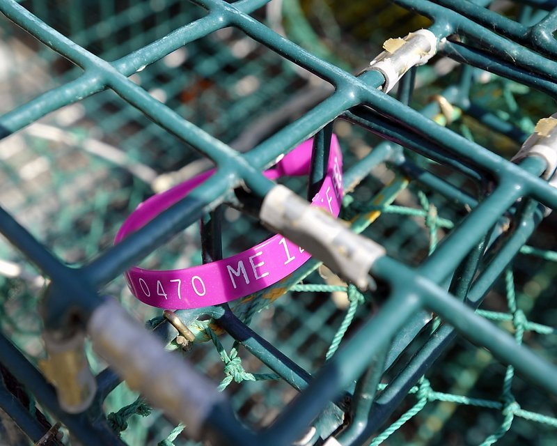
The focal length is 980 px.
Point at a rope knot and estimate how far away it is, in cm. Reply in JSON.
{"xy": [237, 369], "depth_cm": 26.5}
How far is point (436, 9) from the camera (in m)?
0.272
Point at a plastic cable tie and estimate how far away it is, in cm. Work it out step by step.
Location: (239, 264)
Edges: (137, 297), (342, 180)
Size in the image = √((342 − 137)² + (297 − 180)²) = 236 px
Actual size ≈ 6.2 cm
Distance = focal length × actual size / size in the image = 980 × 6.2 / 236 = 25.7 cm
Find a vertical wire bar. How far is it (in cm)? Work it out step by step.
Location: (319, 159)
Edges: (310, 199), (329, 122)
Size in the image = √((329 − 310)² + (199 − 122)²) = 79 px
Actual size ≈ 2.2 cm
Distance = focal length × actual size / size in the image = 980 × 2.2 / 79 = 27.3 cm
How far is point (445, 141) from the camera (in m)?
0.231
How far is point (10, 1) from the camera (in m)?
0.259
